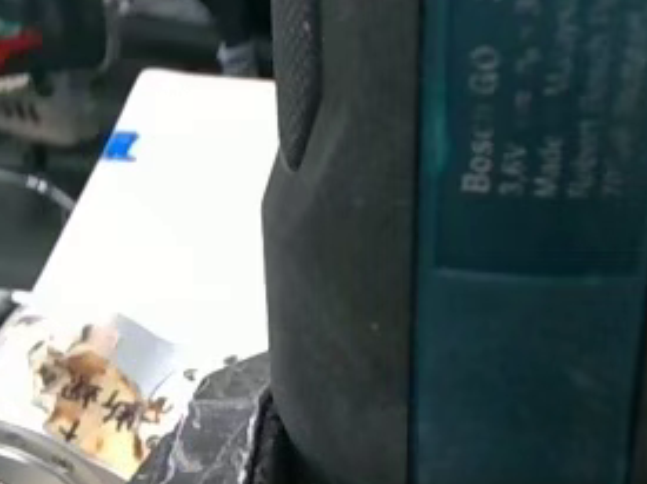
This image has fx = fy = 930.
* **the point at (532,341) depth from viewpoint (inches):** 2.3
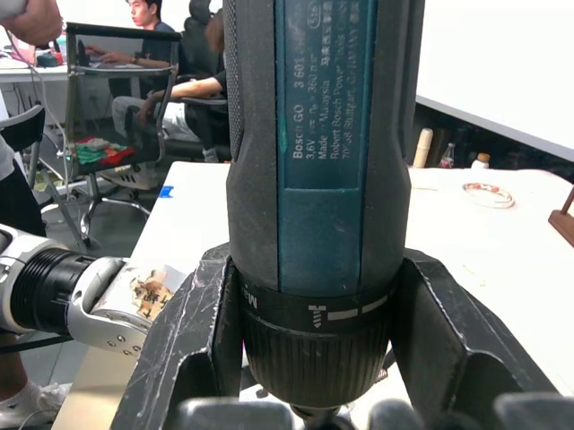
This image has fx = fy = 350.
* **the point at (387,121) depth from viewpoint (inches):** 2.4
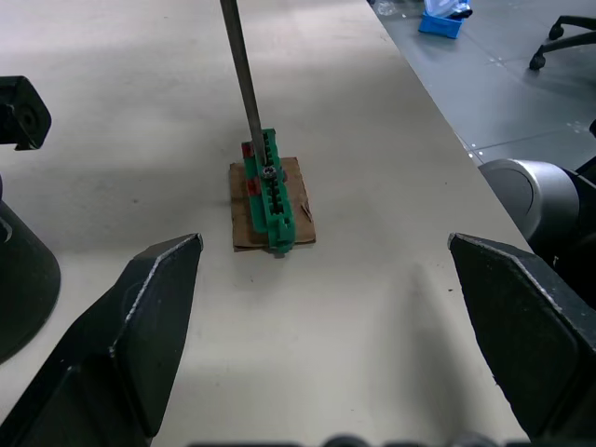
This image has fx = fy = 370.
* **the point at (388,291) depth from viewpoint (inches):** 4.5
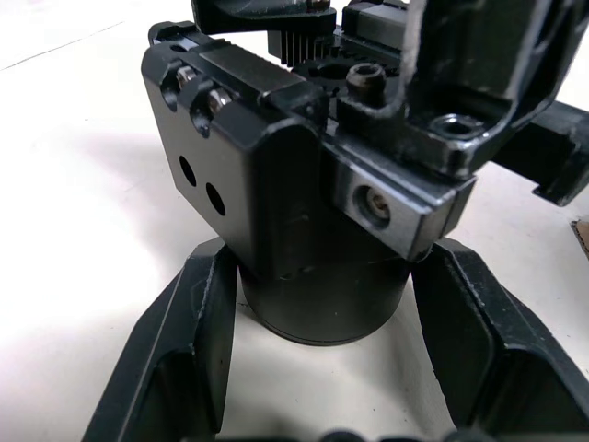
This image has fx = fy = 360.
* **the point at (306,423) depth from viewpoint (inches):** 3.2
